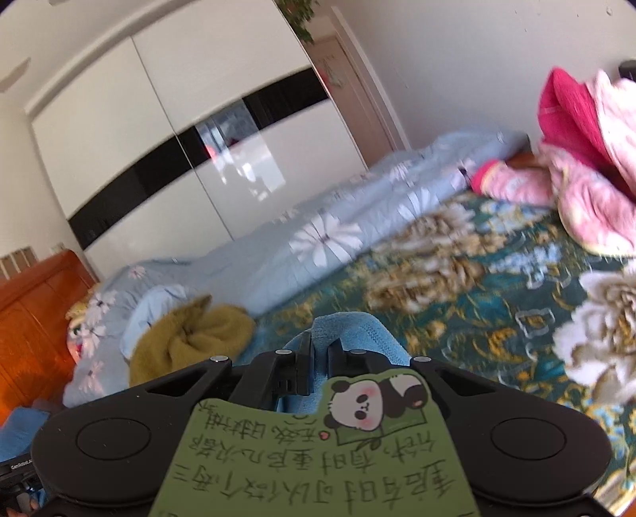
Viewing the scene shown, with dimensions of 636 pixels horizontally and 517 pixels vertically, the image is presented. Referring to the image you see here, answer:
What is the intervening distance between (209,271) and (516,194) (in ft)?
3.904

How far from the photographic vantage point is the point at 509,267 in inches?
16.21

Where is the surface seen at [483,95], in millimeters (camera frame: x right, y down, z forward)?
(1198, -1268, 1727)

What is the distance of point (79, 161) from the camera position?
1476 millimetres

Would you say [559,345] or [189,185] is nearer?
[559,345]

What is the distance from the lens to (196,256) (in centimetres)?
184.4

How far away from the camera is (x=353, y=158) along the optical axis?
6.341ft

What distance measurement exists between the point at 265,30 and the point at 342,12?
5.872 feet

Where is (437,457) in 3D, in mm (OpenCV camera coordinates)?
(21, 35, 43)

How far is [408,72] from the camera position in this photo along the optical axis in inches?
93.92

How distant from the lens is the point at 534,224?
0.458m

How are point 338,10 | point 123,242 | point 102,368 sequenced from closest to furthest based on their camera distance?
point 102,368, point 123,242, point 338,10

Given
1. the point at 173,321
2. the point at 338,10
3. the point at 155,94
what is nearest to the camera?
the point at 173,321

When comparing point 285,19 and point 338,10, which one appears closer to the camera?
point 285,19

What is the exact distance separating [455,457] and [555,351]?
31.7cm

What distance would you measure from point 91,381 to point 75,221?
5.002 ft

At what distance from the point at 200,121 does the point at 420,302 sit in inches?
70.90

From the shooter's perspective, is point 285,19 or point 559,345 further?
point 285,19

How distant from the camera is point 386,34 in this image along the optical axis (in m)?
2.212

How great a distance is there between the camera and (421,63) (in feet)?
6.961

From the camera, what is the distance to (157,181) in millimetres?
1676

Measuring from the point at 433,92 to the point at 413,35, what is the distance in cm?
57.7

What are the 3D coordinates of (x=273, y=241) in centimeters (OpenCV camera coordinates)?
(-19.5, -9.2, 115.3)
